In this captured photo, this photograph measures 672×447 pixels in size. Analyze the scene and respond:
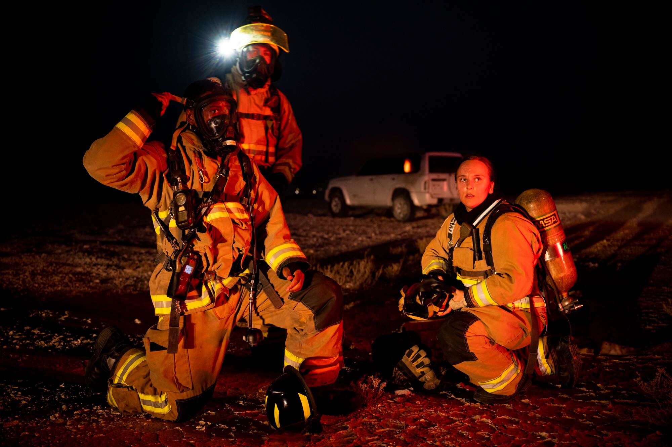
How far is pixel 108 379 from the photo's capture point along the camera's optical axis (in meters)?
3.01

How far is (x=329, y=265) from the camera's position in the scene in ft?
23.0

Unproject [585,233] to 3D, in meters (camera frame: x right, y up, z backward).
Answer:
(5.08, -0.20, -9.57)

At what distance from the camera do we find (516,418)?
9.29ft

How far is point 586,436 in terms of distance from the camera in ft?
8.48

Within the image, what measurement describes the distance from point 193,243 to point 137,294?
341 cm

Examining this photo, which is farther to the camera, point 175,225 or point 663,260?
point 663,260

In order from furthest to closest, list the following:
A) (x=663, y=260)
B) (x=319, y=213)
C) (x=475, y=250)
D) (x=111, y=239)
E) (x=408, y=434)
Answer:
(x=319, y=213) → (x=111, y=239) → (x=663, y=260) → (x=475, y=250) → (x=408, y=434)

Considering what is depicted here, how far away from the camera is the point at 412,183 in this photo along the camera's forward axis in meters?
12.4

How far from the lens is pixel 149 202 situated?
2787mm

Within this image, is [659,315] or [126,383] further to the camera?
[659,315]

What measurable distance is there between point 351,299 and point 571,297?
107 inches

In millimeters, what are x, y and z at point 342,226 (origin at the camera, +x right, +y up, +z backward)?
(163, -71, -12328)

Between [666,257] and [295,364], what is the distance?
6.62 meters

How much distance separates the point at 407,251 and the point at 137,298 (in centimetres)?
472

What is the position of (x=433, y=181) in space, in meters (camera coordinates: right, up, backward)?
(2.49, 1.08, -12.03)

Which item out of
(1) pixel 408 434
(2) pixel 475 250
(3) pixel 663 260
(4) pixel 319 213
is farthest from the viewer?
(4) pixel 319 213

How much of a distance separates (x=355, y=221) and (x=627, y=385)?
10500 millimetres

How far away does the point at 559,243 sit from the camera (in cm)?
336

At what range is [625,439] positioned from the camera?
254 centimetres

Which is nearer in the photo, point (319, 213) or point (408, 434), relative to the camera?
point (408, 434)

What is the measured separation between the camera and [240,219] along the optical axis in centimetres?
287

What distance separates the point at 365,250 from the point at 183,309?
6163mm
